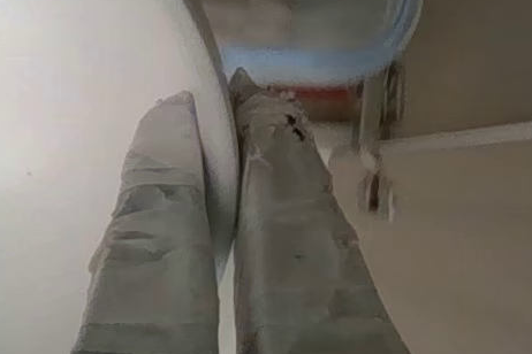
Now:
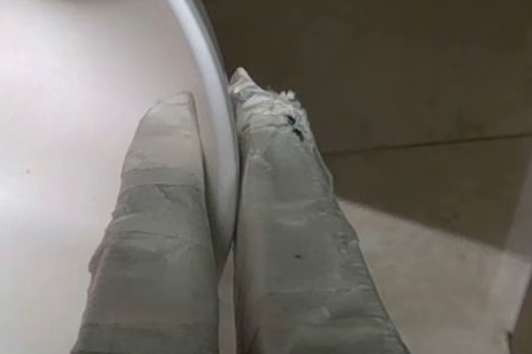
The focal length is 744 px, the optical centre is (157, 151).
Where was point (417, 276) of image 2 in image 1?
out of view
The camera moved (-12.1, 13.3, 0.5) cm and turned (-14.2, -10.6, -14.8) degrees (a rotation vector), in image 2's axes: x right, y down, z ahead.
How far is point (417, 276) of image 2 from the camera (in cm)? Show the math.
Match in image 1: out of view, so can't triangulate
Depth by eye ~ 73.4 cm
